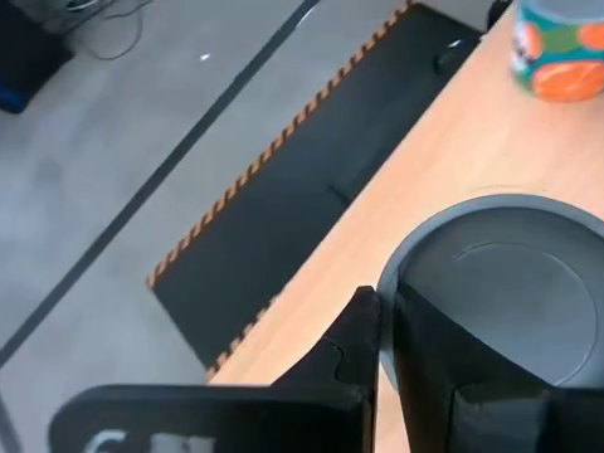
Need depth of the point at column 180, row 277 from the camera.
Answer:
1.53 m
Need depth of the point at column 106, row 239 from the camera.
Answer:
1.77 m
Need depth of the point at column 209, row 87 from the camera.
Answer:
1.84 m
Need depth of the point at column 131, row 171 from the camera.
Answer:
1.85 m
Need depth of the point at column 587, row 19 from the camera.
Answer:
0.17 m
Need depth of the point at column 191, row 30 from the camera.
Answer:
2.02 m
